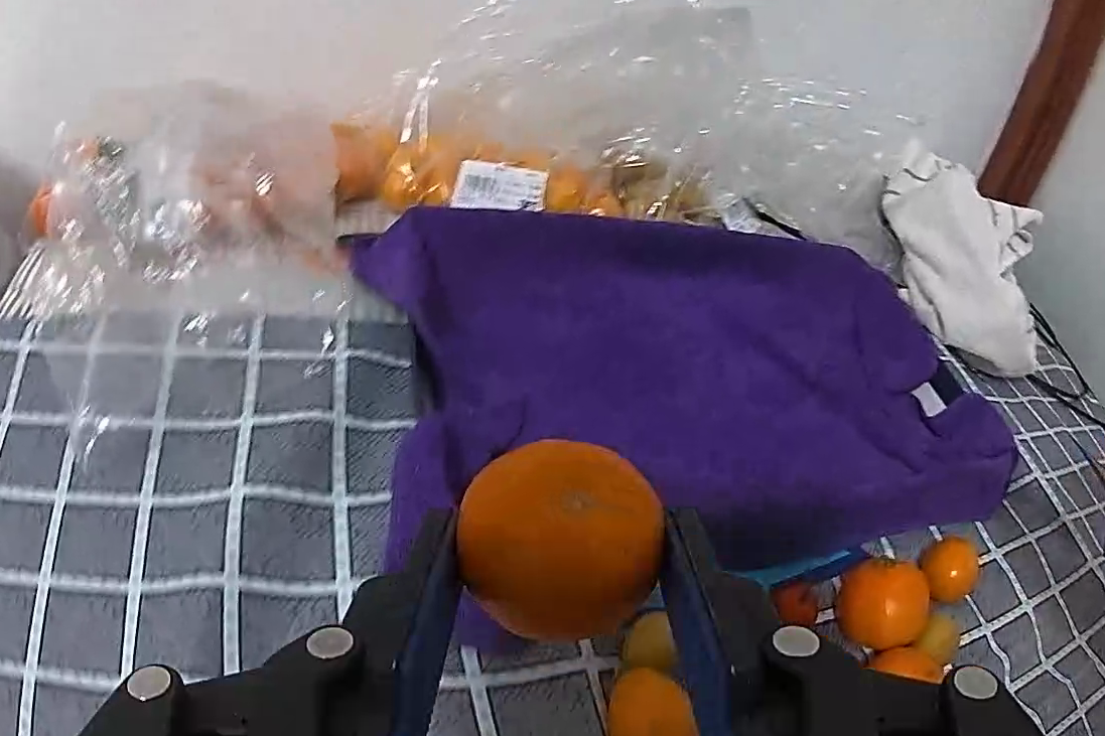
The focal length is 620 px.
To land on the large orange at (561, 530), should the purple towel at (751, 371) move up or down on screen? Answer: Down.
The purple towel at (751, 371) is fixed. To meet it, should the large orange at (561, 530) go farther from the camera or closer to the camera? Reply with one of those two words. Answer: Farther.
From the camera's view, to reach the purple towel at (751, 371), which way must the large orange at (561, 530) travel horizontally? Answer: Right.
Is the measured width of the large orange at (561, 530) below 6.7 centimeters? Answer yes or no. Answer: Yes.
